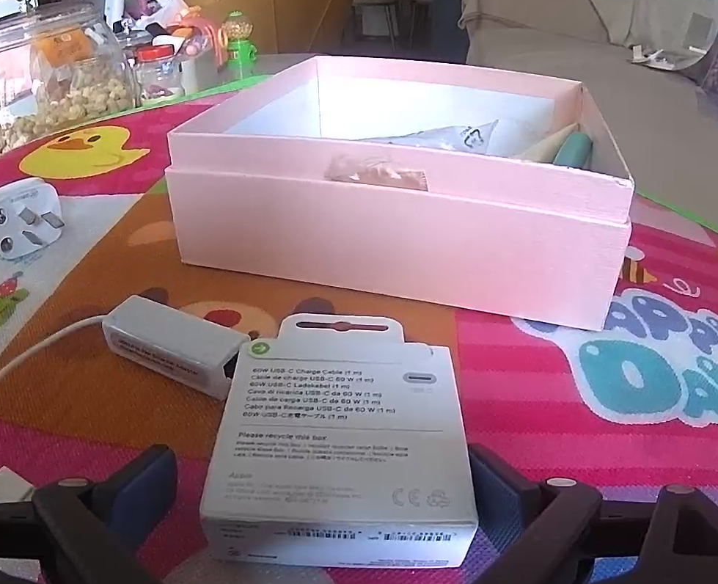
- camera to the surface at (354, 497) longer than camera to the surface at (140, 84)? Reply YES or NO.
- NO
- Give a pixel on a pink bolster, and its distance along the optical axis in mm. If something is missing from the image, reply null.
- null
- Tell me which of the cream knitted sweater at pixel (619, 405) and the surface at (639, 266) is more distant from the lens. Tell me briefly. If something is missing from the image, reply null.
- null
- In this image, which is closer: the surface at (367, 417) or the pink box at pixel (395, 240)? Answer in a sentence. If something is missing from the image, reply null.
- Comparing the surface at (367, 417) and the pink box at pixel (395, 240), the smaller distance from the camera belongs to the surface at (367, 417).
